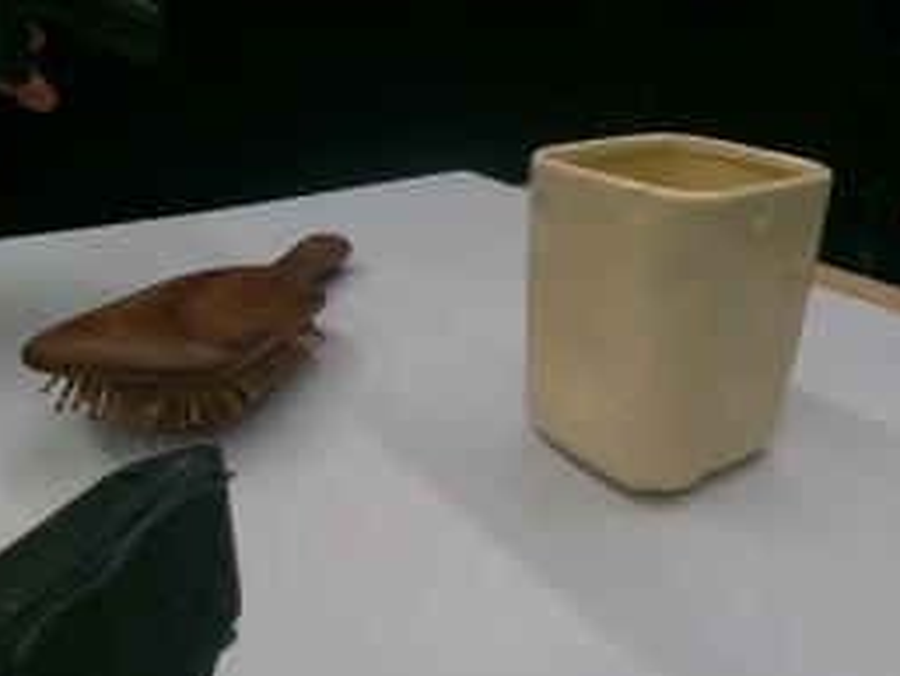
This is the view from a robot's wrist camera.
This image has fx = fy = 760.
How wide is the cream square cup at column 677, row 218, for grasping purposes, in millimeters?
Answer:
It's about 98 mm across.
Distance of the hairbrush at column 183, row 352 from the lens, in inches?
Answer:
I'd say 10.6 in.
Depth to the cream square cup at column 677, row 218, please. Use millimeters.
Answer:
217 mm or so.
